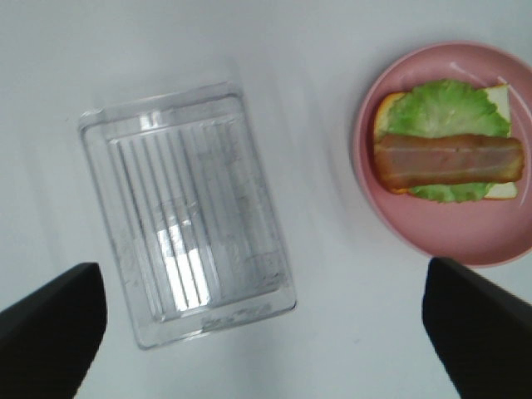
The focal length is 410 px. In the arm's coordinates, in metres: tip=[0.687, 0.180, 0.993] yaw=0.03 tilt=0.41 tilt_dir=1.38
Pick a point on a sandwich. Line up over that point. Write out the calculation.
Sandwich: pixel (445, 147)
Going straight down, the gripper lands at: (230, 223)
Offset right in the image ≈ 0.189 m
Offset up in the image ≈ 0.073 m
Image right, in the arm's axes = (cos(yaw), sin(yaw)) = (cos(0.03), sin(0.03)) = (1.000, 0.030)
Image up, in the arm's axes = (-sin(yaw), cos(yaw)) = (-0.030, 1.000)
Move = offset right × image right + offset up × image up = 0.189 × (1.000, 0.030) + 0.073 × (-0.030, 1.000) = (0.187, 0.079) m
Goal = tip + move = (0.687, 0.180) + (0.187, 0.079) = (0.874, 0.259) m
Distance to move = √(0.187² + 0.079²) = 0.203 m
Lined up to begin with (within 0.02 m)? 0.203 ≥ 0.02, so no
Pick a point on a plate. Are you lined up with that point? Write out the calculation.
Plate: pixel (485, 233)
Going straight down, the gripper lands at: (230, 223)
Offset right in the image ≈ 0.241 m
Offset up in the image ≈ -0.004 m
Image right, in the arm's axes = (cos(yaw), sin(yaw)) = (cos(0.03), sin(0.03)) = (1.000, 0.030)
Image up, in the arm's axes = (-sin(yaw), cos(yaw)) = (-0.030, 1.000)
Move = offset right × image right + offset up × image up = 0.241 × (1.000, 0.030) + (-0.004) × (-0.030, 1.000) = (0.241, 0.003) m
Goal = tip + move = (0.687, 0.180) + (0.241, 0.003) = (0.928, 0.183) m
Distance to move = √(0.241² + 0.003²) = 0.241 m
Lined up (within 0.02 m)? 0.241 ≥ 0.02, so no
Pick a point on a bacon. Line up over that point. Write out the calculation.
Bacon: pixel (409, 161)
Going straight down, the gripper lands at: (230, 223)
Offset right in the image ≈ 0.156 m
Offset up in the image ≈ 0.059 m
Image right, in the arm's axes = (cos(yaw), sin(yaw)) = (cos(0.03), sin(0.03)) = (1.000, 0.030)
Image up, in the arm's axes = (-sin(yaw), cos(yaw)) = (-0.030, 1.000)
Move = offset right × image right + offset up × image up = 0.156 × (1.000, 0.030) + 0.059 × (-0.030, 1.000) = (0.154, 0.064) m
Goal = tip + move = (0.687, 0.180) + (0.154, 0.064) = (0.841, 0.244) m
Distance to move = √(0.154² + 0.064²) = 0.167 m
Lined up to begin with (within 0.02 m)? 0.167 ≥ 0.02, so no
